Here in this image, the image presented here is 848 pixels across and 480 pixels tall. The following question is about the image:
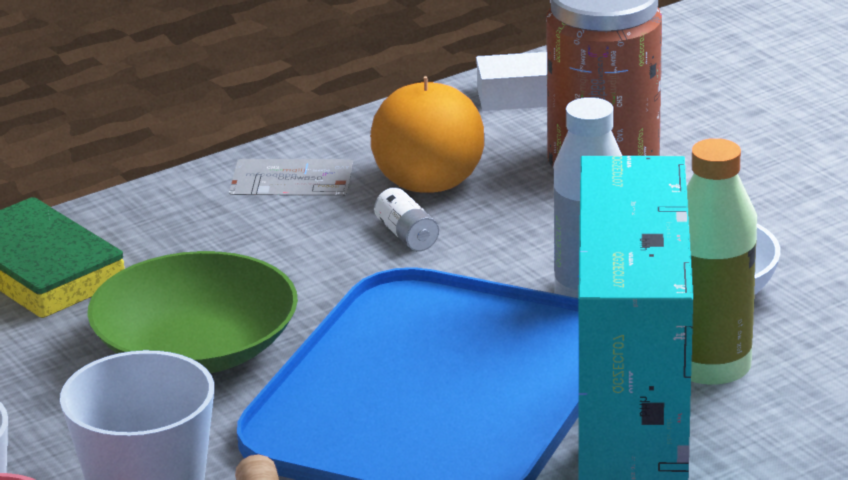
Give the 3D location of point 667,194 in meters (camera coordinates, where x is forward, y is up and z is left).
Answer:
(1.471, 0.025, -0.136)

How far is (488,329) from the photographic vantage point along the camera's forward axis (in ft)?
5.67

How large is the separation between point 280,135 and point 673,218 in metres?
0.59

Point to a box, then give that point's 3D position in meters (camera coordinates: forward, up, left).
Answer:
[634, 319], at (1.382, -0.042, -0.111)

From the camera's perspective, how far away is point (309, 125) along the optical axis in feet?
6.54

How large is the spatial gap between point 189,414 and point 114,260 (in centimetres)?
24.6

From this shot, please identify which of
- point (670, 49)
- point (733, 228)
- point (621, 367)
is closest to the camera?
point (621, 367)

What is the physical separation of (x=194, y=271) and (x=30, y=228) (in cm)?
13.3

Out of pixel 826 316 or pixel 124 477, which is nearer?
pixel 124 477

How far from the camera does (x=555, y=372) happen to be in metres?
1.68

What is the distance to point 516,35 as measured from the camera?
4012mm

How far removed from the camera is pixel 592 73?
1.85m

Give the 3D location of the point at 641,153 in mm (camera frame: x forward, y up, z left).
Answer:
(1888, 62, -156)

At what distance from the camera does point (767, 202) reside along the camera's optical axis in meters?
1.87

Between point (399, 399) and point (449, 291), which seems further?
point (449, 291)

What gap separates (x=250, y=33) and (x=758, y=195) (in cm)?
224.5

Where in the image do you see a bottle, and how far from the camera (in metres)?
(721, 263), 1.623 metres

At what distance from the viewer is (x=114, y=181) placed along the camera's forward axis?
364.5cm

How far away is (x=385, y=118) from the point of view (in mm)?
1865
